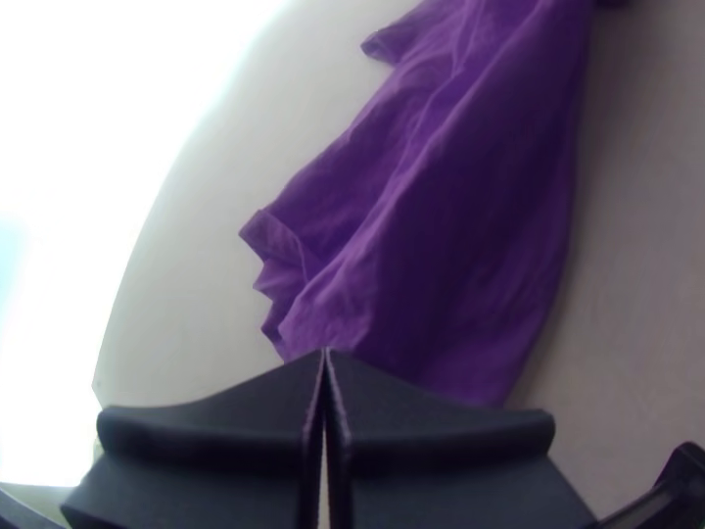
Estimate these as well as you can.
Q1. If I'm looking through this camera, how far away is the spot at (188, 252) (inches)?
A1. 12.8 in

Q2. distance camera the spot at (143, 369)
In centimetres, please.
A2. 31.0 cm

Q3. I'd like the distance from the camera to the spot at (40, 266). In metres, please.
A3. 0.371 m

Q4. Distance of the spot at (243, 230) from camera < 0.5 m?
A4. yep

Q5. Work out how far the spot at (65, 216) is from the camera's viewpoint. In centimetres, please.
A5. 39.1 cm

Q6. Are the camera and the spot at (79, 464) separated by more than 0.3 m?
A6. yep

